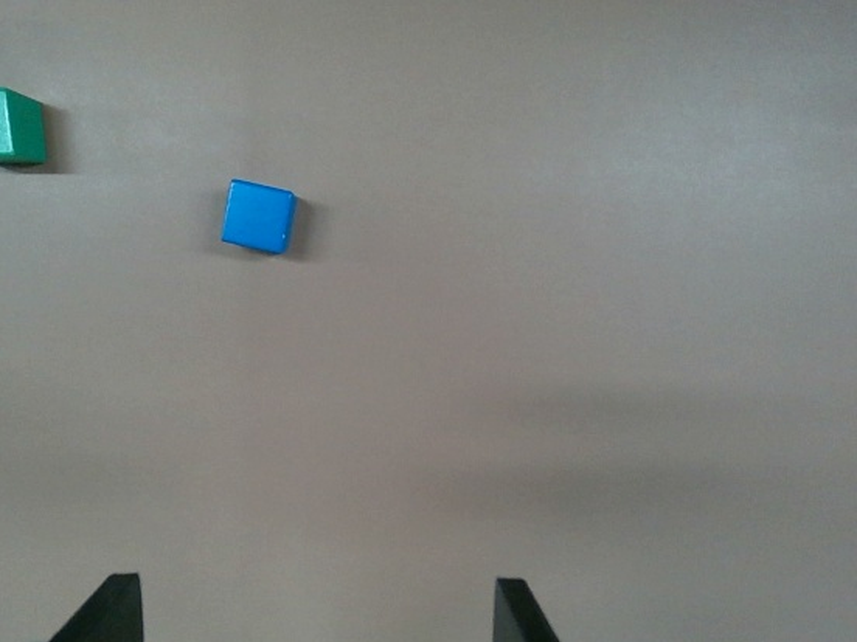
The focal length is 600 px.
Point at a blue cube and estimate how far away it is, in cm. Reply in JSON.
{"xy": [258, 210], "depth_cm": 47.6}
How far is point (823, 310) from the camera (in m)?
0.54
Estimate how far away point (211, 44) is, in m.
0.49
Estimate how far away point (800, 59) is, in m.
0.50
